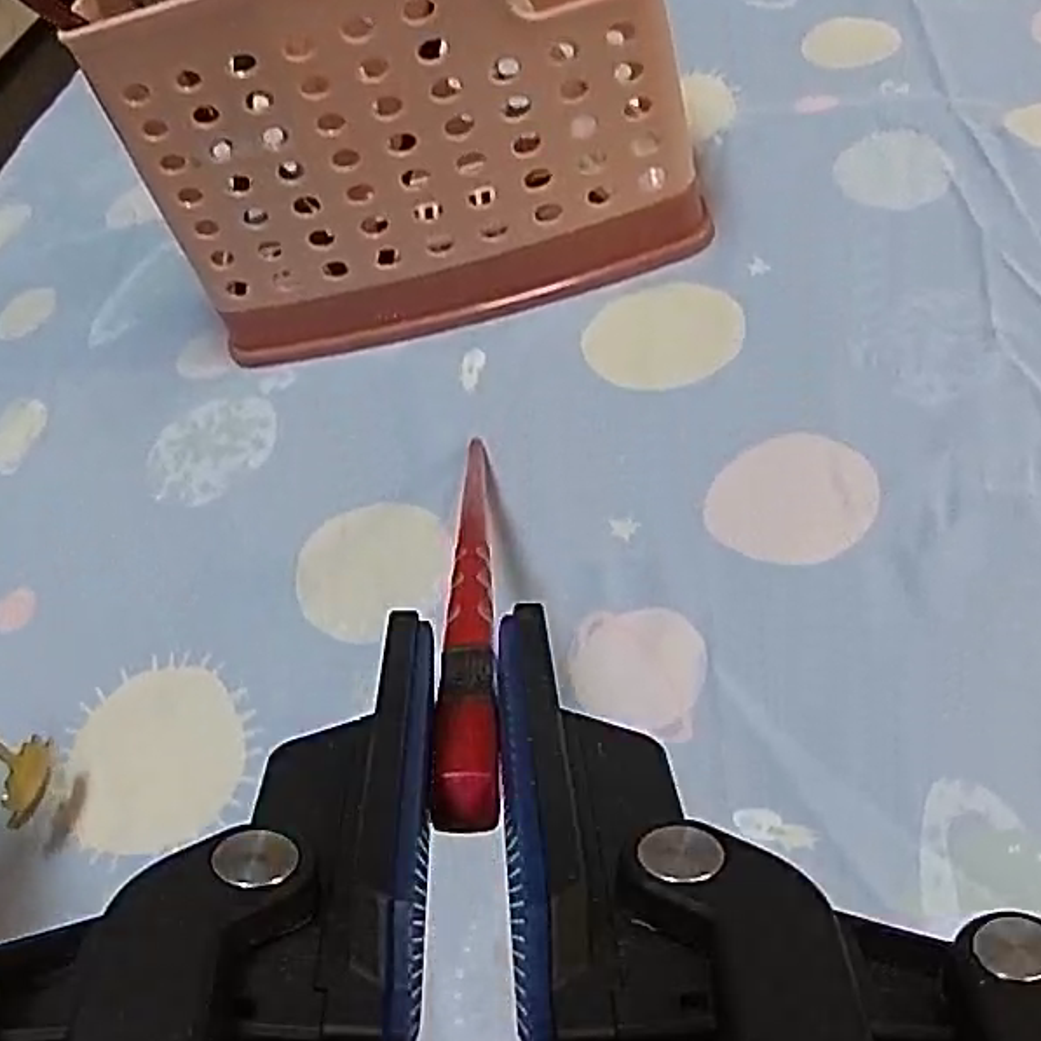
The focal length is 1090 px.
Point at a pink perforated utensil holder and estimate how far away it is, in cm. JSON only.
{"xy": [429, 117], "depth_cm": 33.4}
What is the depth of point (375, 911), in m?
0.074
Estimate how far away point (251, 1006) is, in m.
0.066
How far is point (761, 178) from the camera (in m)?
0.396
